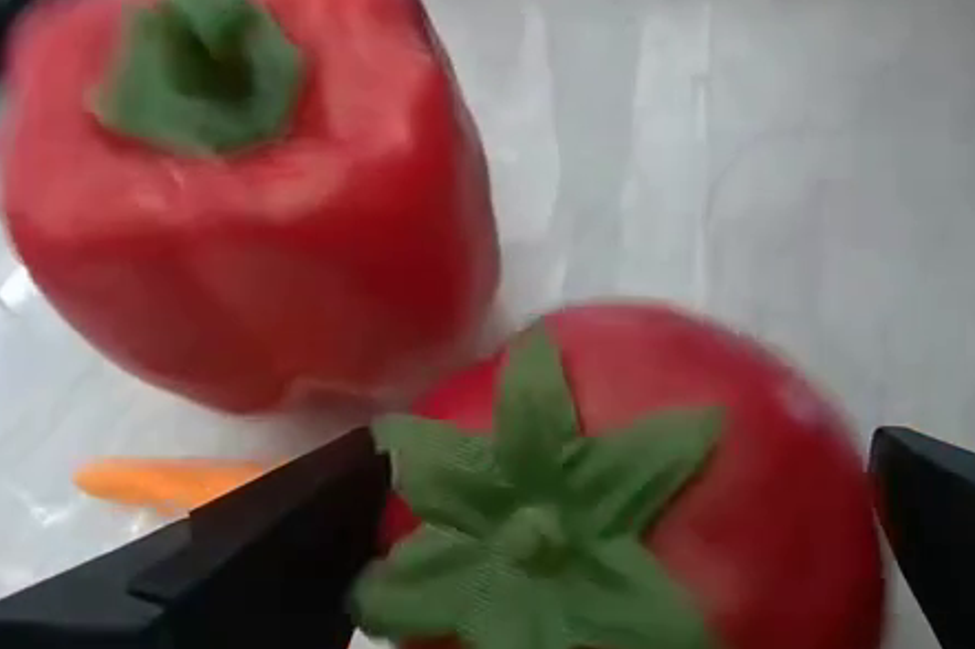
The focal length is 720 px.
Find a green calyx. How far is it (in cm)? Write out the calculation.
Pixel: (197, 93)
Edge pixels: (122, 40), (294, 101)
Span in the image = sqrt((294 - 122)^2 + (101 - 40)^2) = 182 px
Real span: about 2.4 cm
Depth = focal length * real span / span in the image = 720 * 2.4 / 182 = 9.5 cm
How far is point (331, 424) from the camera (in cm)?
14.9
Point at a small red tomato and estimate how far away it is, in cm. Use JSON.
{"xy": [623, 586], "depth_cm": 7.5}
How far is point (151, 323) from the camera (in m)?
0.108
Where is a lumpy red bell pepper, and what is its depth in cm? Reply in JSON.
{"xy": [245, 177], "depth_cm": 9.7}
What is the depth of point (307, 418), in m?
0.150
